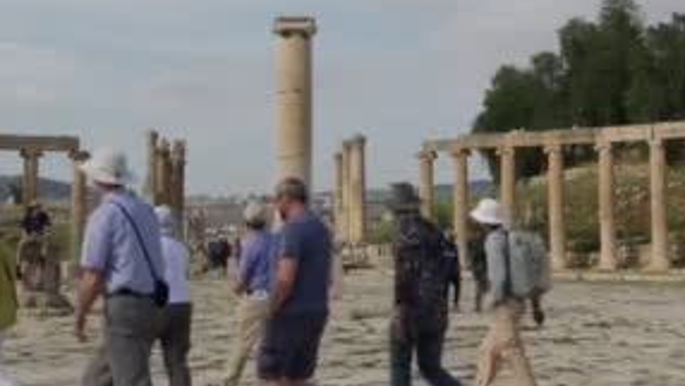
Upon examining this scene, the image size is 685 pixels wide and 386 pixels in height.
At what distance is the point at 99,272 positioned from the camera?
7992mm

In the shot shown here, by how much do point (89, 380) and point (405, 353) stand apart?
7.07 feet

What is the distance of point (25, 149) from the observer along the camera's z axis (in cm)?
4488

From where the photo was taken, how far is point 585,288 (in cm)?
3380

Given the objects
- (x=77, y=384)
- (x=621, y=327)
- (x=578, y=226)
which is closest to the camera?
(x=77, y=384)

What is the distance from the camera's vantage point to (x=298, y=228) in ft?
27.6

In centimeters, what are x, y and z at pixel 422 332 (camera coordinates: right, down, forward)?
(54, 92, 921)

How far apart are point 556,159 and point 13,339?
26.1 m

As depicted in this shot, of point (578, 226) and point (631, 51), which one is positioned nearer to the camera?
point (578, 226)

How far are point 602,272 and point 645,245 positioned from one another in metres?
5.40

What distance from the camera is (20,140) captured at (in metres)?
44.9

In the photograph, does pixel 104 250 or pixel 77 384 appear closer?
pixel 104 250

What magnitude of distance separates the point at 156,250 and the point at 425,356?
2143mm

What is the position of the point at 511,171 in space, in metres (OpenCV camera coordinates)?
(5.32, -0.68, 43.30)

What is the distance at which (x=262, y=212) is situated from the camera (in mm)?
11211

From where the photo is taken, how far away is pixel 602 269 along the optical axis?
40.5m

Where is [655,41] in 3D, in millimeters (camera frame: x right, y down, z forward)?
(17902, -8637, 78316)

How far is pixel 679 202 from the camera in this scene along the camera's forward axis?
54.3 metres

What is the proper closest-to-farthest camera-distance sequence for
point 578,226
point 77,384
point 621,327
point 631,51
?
point 77,384
point 621,327
point 578,226
point 631,51

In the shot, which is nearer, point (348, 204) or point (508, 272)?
point (508, 272)

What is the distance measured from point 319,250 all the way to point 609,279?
30.8 meters

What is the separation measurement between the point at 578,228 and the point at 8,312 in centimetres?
4685

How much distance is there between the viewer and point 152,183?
168 feet
